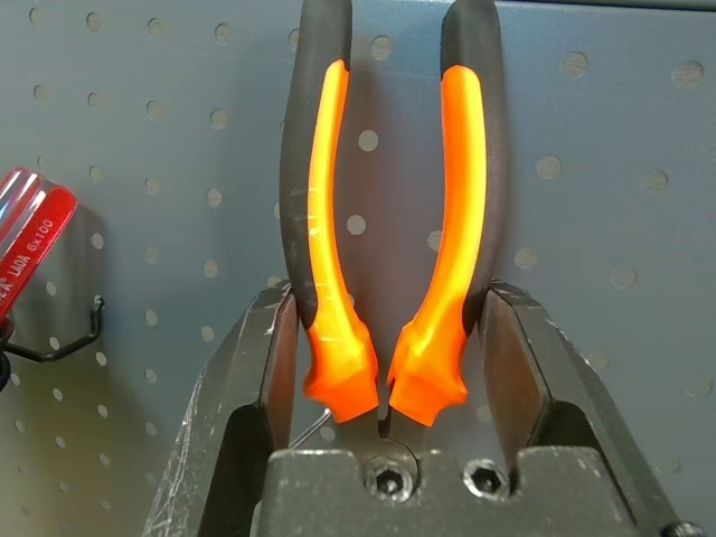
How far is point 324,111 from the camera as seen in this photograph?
11.7cm

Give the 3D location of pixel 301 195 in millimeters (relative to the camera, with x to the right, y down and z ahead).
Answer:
(-14, -19, 120)

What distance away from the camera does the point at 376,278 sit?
0.14m

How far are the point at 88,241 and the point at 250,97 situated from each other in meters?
0.09

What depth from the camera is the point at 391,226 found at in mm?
132

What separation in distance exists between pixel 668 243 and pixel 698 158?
0.069ft

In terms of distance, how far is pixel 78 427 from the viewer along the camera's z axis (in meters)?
0.19

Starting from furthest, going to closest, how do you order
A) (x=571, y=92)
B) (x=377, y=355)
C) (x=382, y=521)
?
1. (x=377, y=355)
2. (x=571, y=92)
3. (x=382, y=521)

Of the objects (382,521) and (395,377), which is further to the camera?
(395,377)

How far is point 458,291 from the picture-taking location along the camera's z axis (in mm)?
123

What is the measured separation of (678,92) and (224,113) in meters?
0.12

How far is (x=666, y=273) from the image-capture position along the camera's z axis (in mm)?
111

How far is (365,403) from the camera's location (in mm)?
129

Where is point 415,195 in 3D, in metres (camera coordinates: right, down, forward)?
(0.018, -0.021, 0.128)

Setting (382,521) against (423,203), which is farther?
(423,203)

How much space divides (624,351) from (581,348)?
11 millimetres

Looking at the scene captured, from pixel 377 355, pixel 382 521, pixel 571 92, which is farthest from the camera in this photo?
pixel 377 355

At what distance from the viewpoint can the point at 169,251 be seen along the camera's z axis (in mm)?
158

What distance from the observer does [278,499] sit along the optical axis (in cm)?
6.3

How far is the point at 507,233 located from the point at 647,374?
5.3 centimetres

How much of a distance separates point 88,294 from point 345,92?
5.14 inches

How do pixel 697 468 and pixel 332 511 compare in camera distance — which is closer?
pixel 332 511

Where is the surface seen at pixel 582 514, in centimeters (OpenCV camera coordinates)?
(3.2, 3.5, 6.1)
